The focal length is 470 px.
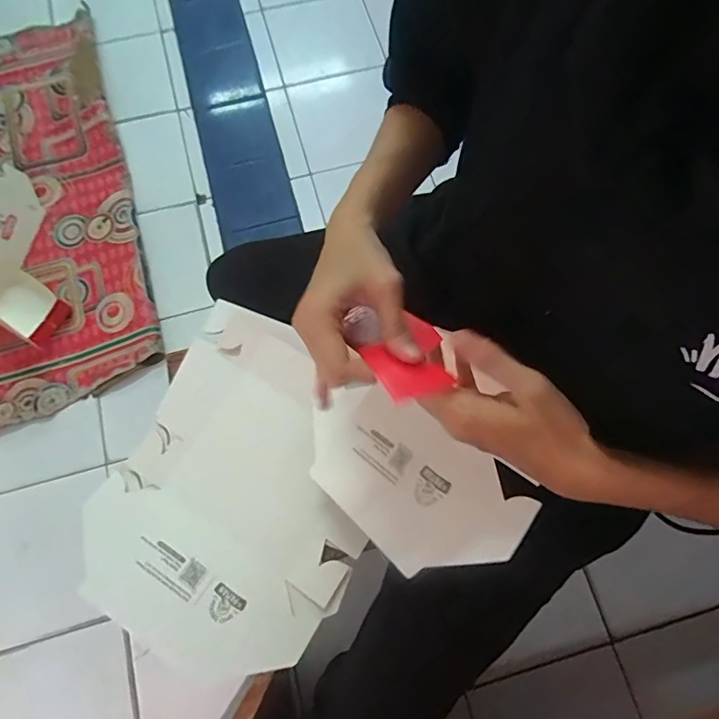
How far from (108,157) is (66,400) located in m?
0.688

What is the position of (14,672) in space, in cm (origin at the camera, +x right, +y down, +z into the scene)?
(-67.5, 61.1, 91.2)

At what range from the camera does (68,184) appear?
125.7cm

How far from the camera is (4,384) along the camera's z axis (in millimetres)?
1084

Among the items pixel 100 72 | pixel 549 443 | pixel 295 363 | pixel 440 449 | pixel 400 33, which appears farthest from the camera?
pixel 100 72

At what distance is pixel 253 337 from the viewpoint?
594 mm

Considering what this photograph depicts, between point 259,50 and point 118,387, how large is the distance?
1.092m

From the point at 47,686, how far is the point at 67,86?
4.944ft

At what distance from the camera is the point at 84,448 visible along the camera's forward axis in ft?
3.433

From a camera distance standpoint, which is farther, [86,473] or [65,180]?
[65,180]

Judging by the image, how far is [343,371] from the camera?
0.308 m

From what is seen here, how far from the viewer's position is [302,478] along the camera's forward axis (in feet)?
1.863

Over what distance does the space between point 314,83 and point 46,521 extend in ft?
4.398

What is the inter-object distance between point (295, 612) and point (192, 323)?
77.3cm

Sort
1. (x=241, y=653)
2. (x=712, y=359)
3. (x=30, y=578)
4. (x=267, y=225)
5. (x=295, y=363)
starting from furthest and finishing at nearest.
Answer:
(x=267, y=225) → (x=30, y=578) → (x=295, y=363) → (x=241, y=653) → (x=712, y=359)

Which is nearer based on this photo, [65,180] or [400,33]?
[400,33]

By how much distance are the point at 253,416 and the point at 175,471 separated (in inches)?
4.32

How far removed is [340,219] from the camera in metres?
0.341

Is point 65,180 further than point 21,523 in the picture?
Yes

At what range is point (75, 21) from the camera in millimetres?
1436

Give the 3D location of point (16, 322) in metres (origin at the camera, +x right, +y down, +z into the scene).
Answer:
(-0.778, -0.085, 1.059)

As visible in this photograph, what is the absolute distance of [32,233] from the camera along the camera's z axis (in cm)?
118.9

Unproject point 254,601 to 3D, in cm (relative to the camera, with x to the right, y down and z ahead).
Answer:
(-11.4, 26.3, 50.8)
